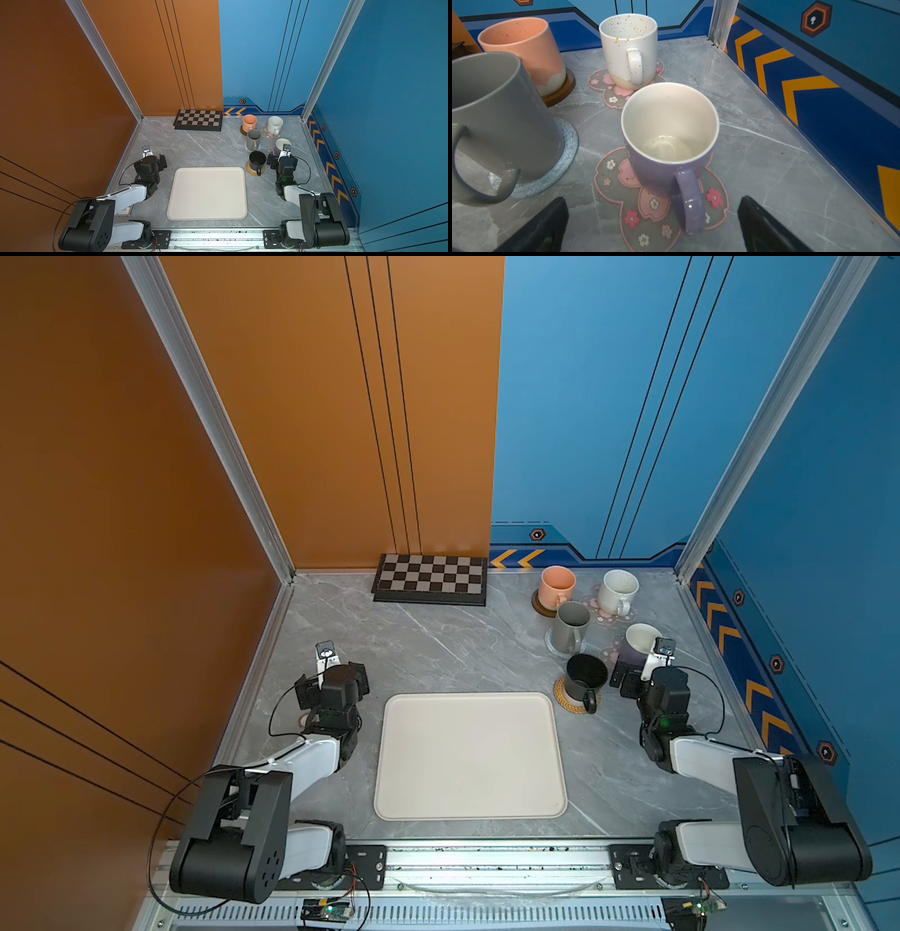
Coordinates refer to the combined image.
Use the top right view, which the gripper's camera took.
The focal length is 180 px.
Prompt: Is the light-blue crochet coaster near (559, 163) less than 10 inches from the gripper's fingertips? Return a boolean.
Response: true

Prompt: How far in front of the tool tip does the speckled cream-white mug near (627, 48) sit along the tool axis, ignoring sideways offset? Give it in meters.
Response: 0.193 meters

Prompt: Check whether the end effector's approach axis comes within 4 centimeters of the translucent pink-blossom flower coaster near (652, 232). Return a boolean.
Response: false

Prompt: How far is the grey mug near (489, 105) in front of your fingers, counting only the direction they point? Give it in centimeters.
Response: 5.9 centimeters

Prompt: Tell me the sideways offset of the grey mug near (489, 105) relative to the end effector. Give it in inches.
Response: left by 4.8 inches

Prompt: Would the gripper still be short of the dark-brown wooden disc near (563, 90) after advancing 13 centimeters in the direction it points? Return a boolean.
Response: true

